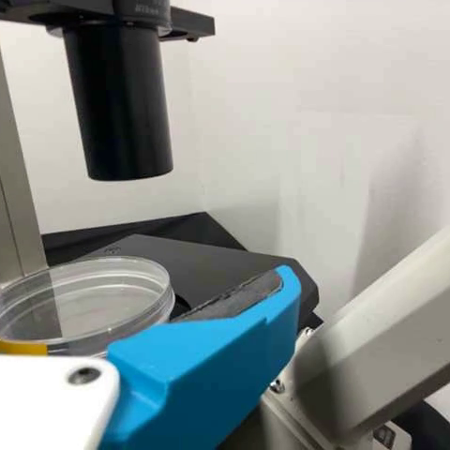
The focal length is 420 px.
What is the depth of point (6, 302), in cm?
23.1
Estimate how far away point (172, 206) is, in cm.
120.2
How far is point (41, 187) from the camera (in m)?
1.07
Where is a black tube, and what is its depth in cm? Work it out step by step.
Pixel: (114, 58)
Edges: (109, 24), (129, 179)
Size in the image = √((129 − 109)² + (179 − 24)²) = 156 px
Physical size ≈ 7.3 cm
Depth = focal length × physical size ÷ size in the image = 420 × 7.3 ÷ 156 = 19.7 cm
